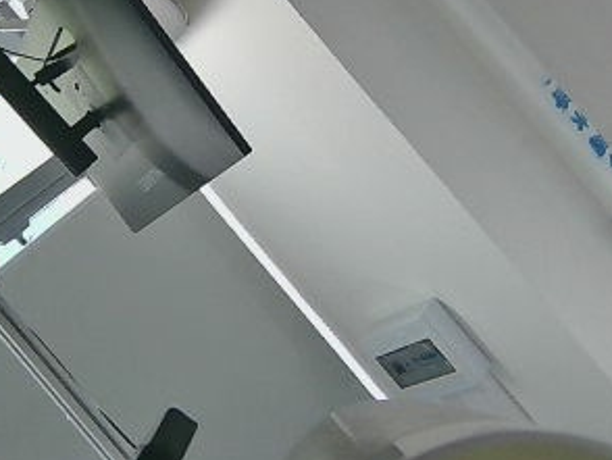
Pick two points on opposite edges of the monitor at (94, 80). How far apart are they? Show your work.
Physical size ≈ 30.8 cm
Endpoints: (36, 4), (183, 198)
Apparent size = √((183 - 36)² + (198 - 4)²) = 243 px
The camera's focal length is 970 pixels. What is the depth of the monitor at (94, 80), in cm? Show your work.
Distance from the camera = focal length · physical size / apparent size = 970 · 30.8 / 243 = 122.9 cm
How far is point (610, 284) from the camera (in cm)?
249.9
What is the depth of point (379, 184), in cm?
254.3
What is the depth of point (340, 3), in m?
2.47
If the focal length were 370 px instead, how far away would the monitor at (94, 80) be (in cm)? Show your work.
Distance from the camera = focal length · physical size / apparent size = 370 · 30.8 / 243 = 46.9 cm
